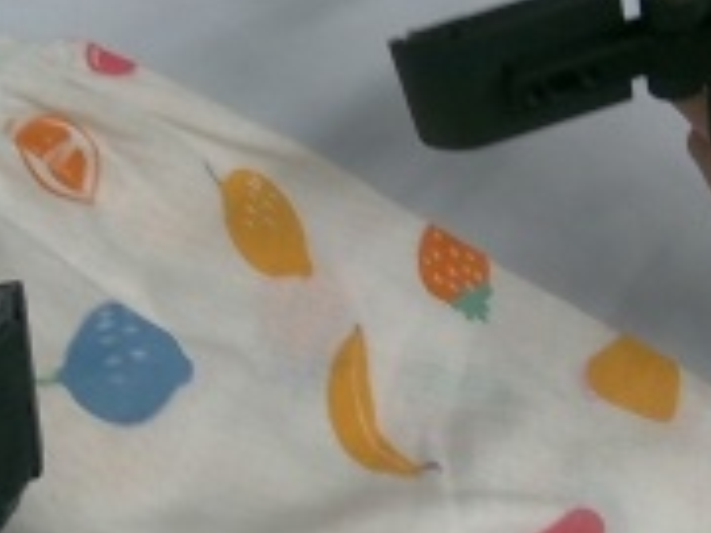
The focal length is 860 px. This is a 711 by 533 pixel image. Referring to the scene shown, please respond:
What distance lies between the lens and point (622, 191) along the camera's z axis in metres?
0.310

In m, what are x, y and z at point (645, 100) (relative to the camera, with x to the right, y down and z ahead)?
(0.118, -0.068, 0.347)

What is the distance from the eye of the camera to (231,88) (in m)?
0.277

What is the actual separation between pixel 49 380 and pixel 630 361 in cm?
17.1

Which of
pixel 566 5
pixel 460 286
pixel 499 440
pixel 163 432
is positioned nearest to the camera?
pixel 566 5

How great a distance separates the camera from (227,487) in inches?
7.49

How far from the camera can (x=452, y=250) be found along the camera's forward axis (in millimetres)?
262

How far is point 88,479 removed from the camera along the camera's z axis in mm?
177

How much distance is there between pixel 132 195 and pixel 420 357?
8.9cm

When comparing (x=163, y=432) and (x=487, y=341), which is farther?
(x=487, y=341)

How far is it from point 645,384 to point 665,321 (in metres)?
0.030

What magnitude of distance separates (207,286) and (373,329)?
0.048 metres

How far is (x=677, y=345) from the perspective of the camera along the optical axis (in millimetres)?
274

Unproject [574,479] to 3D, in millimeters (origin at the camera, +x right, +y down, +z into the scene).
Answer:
(60, 58, 232)

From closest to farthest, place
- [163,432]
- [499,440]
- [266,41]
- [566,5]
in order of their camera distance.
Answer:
[566,5] → [163,432] → [499,440] → [266,41]

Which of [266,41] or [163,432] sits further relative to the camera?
[266,41]

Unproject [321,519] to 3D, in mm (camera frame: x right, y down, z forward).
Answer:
(-8, 58, 196)

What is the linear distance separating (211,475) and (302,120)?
129 mm

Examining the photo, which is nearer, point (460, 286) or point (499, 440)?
point (499, 440)

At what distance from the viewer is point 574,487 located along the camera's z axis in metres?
0.231

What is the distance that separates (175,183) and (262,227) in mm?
26

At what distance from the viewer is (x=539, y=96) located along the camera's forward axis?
15.4cm

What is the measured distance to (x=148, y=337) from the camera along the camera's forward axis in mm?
188
